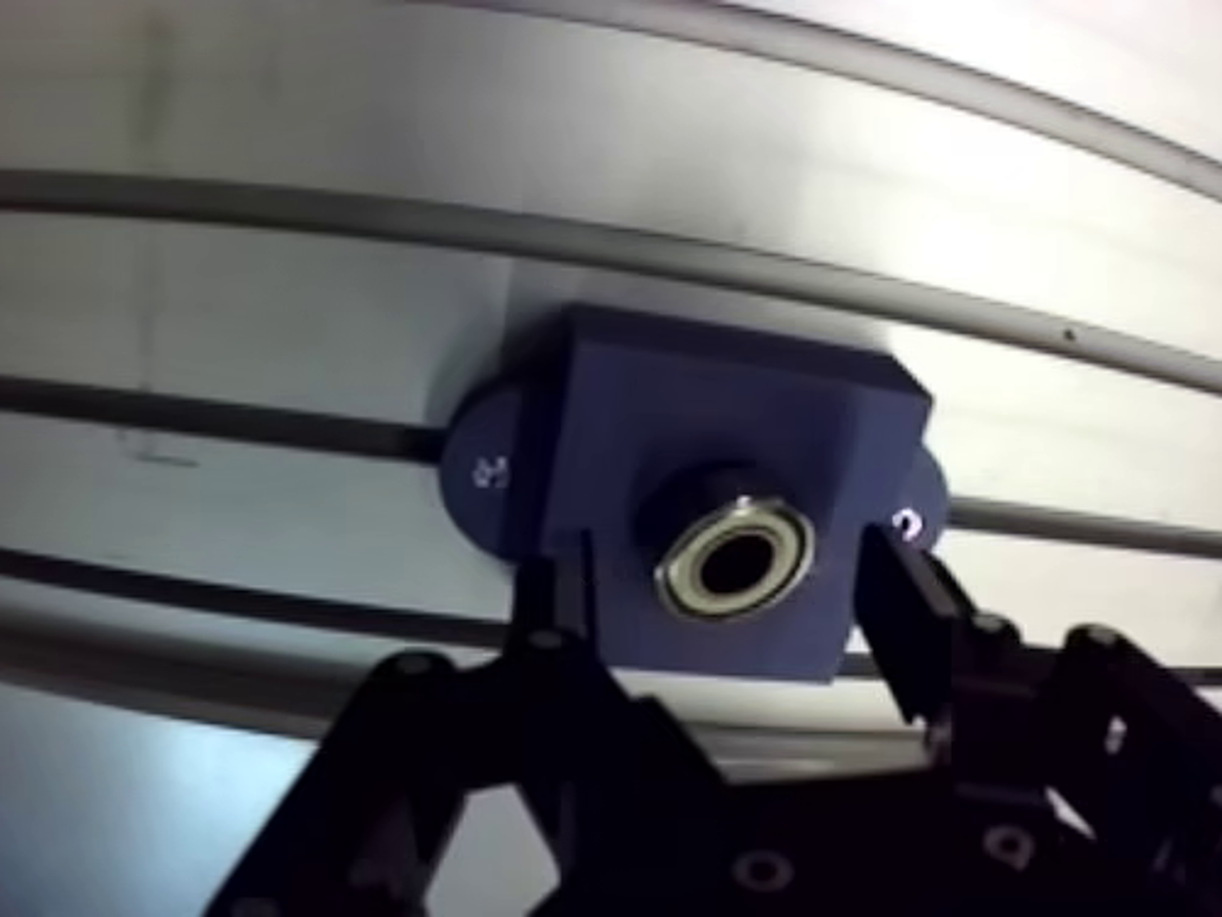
Could you tell me how far apart the dark blue housing near (720, 428) and the bearing near (737, 559) really are in centimeters? Answer: approx. 2.7 cm
width of the dark blue housing in centimeters? Answer: approx. 7.6 cm
Looking at this photo, what's the depth of the slotted table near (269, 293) in centimeters? Answer: approx. 18.9 cm
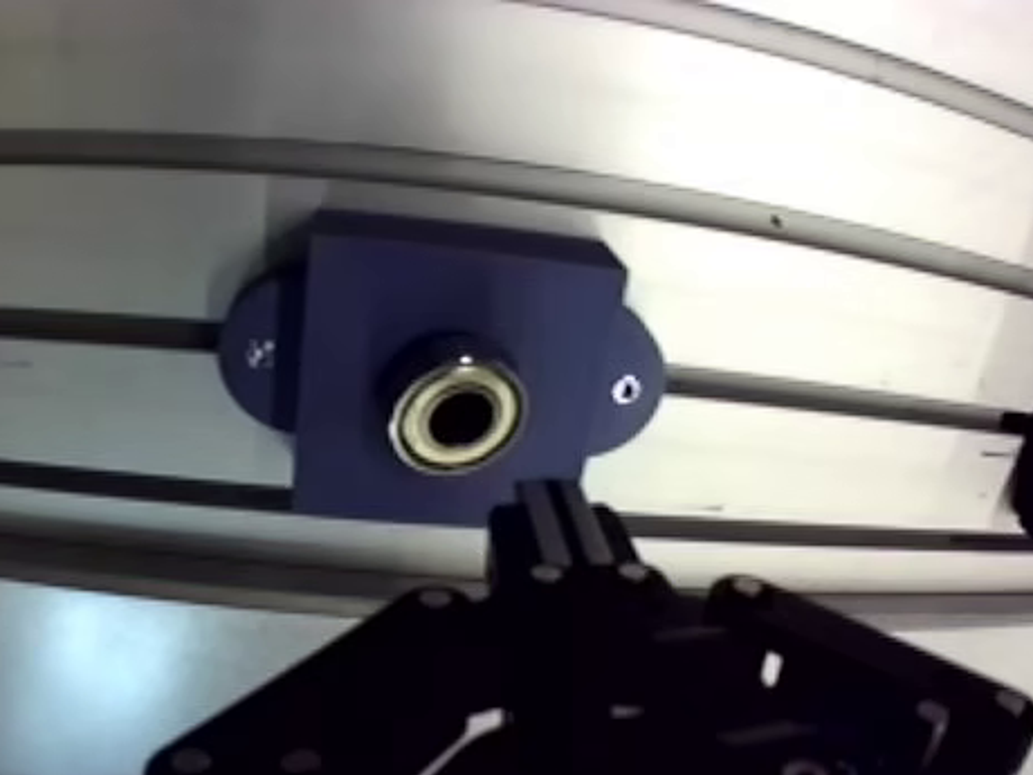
Could you tell me how far apart the dark blue housing near (369, 293) and the metal bearing near (456, 416) really are in centimeters? Answer: approx. 3.6 cm
Looking at this photo, what's the depth of the metal bearing in centimeters? Answer: approx. 20.7 cm
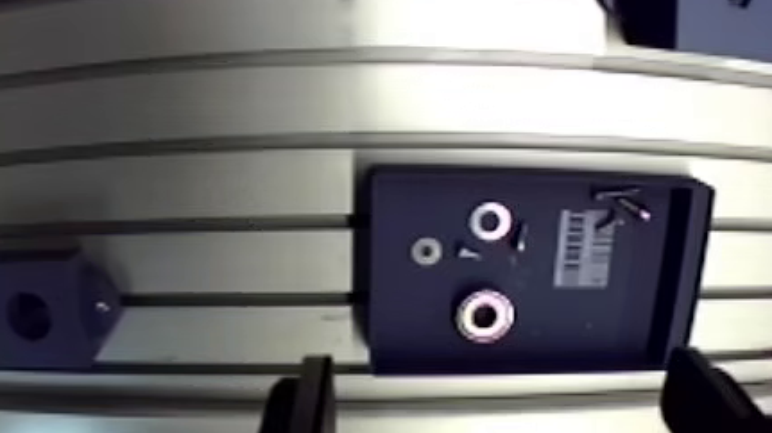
Could you tell me how far apart the bearing near (486, 317) and the blue housing near (31, 310) really are in centimeters? Answer: approx. 30.0 cm
Looking at this photo, what's the depth of the blue housing in centimeters? Answer: approx. 41.7 cm
